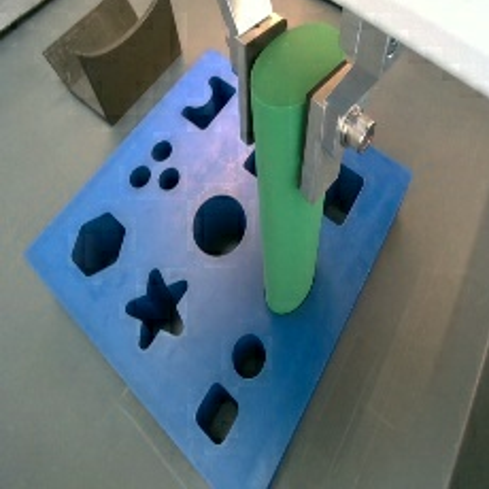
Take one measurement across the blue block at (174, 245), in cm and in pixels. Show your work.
True size ≈ 22.7 cm
Edge pixels: (83, 190), (335, 343)
Size in pixels = √((335 − 83)² + (343 − 190)²) = 295 px
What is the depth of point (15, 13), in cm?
46.9
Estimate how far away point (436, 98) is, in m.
0.373
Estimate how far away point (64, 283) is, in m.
0.249
